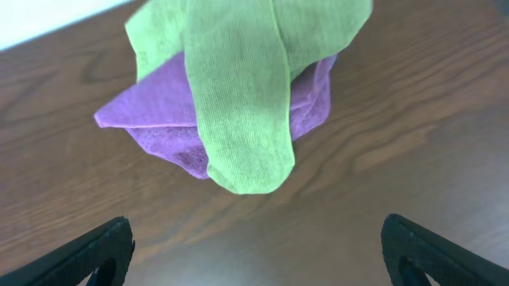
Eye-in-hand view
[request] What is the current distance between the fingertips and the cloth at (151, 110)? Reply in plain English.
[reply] The Euclidean distance from the gripper fingertips to the cloth at (151, 110) is 9.8 inches.
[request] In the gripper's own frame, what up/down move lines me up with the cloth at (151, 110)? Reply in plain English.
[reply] In the tool frame, the vertical correction needed to align with the cloth at (151, 110) is 0.8 inches down.
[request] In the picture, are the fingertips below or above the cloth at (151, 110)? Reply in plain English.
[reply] The fingertips appear below the cloth at (151, 110) in the picture.
